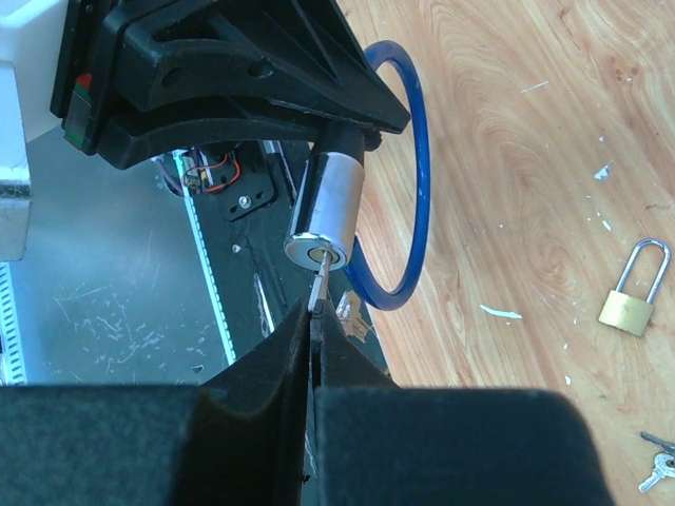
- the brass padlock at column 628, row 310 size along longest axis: 7.3 cm.
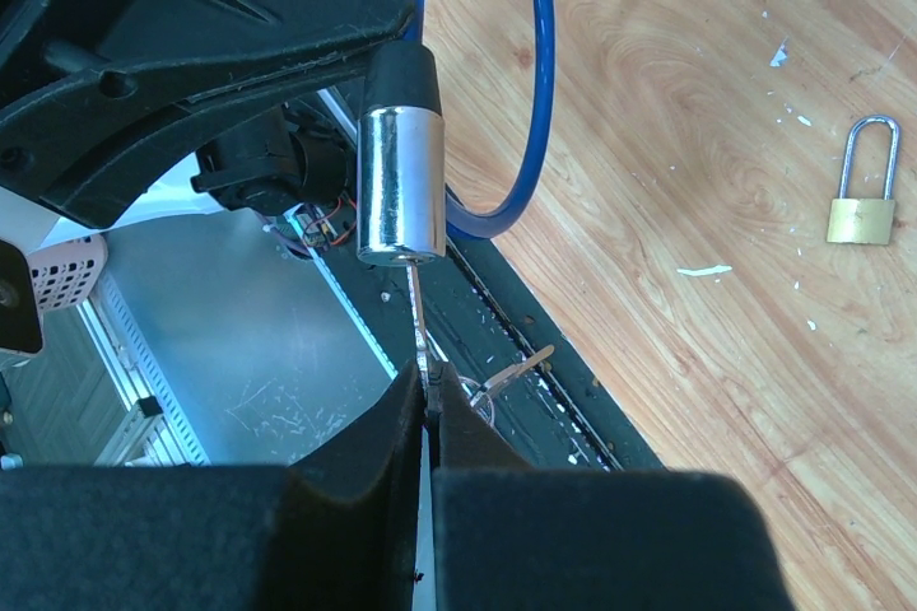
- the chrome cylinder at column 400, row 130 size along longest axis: 4.2 cm.
